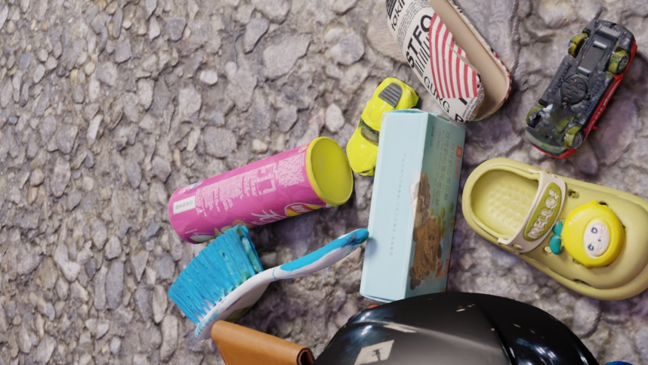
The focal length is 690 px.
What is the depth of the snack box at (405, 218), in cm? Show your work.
Edge pixels: (417, 109), (392, 302)
Real size across the view ~ 17.9 cm
Size in pixels = sqrt((417 - 392)**2 + (302 - 109)**2) = 195 px
Distance from the camera = focal length * real size / size in pixels = 690 * 17.9 / 195 = 63.3 cm
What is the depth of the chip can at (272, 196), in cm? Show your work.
Edge pixels: (170, 225), (350, 165)
Real size across the view ~ 20.5 cm
Size in pixels = sqrt((350 - 170)**2 + (225 - 165)**2) = 190 px
Distance from the camera = focal length * real size / size in pixels = 690 * 20.5 / 190 = 74.4 cm
